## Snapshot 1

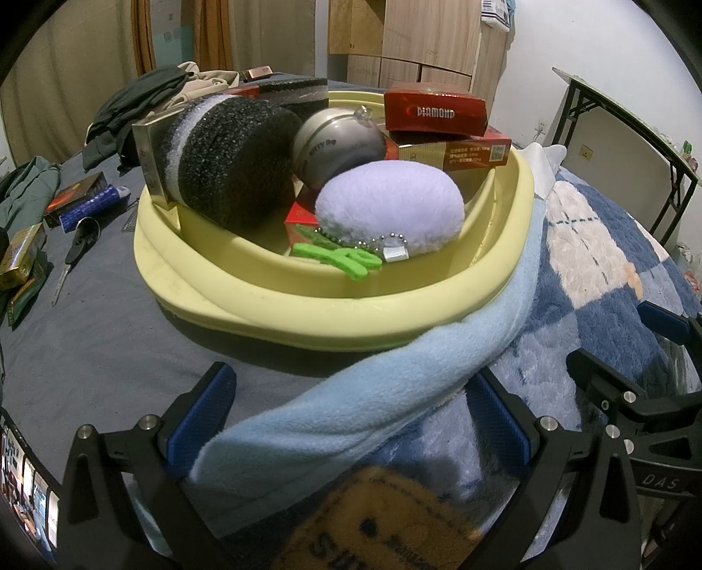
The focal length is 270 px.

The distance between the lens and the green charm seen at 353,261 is 8.1 cm.
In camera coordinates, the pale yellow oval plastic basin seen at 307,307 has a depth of 7.6 cm.
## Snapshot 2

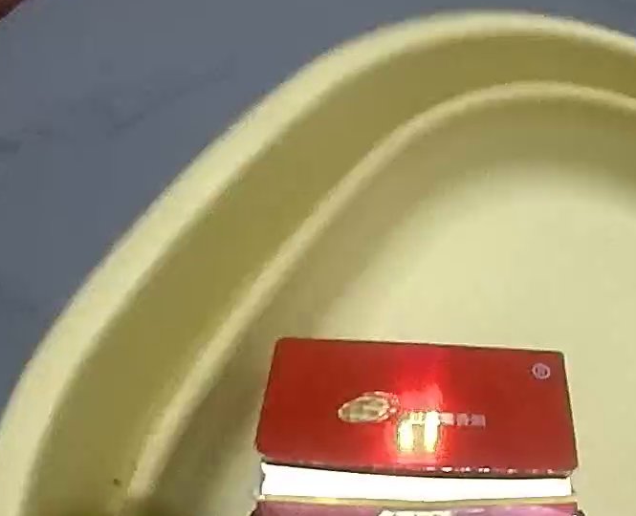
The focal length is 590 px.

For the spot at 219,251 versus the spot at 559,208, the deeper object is the spot at 559,208.
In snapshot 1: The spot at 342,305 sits 7.6 cm from the camera.
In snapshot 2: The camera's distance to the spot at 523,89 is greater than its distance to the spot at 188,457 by 4.0 cm.
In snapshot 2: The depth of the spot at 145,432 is 9.3 cm.
